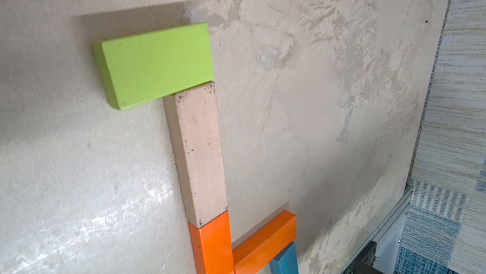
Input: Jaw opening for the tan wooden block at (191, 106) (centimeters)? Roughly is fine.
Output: A gripper closing on the tan wooden block at (191, 106) needs an opening of about 3 centimeters.
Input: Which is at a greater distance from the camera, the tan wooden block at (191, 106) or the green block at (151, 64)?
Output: Given the tan wooden block at (191, 106) and the green block at (151, 64), the farther one from the lens is the tan wooden block.
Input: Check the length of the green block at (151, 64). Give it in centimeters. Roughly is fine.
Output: End to end, the green block at (151, 64) spans about 6 centimeters.
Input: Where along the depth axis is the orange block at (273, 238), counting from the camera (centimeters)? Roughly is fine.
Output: The range from the camera to the orange block at (273, 238) is 25 centimeters.
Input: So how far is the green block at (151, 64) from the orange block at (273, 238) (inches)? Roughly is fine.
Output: Measured point to point, the green block at (151, 64) and the orange block at (273, 238) are 7 inches apart.
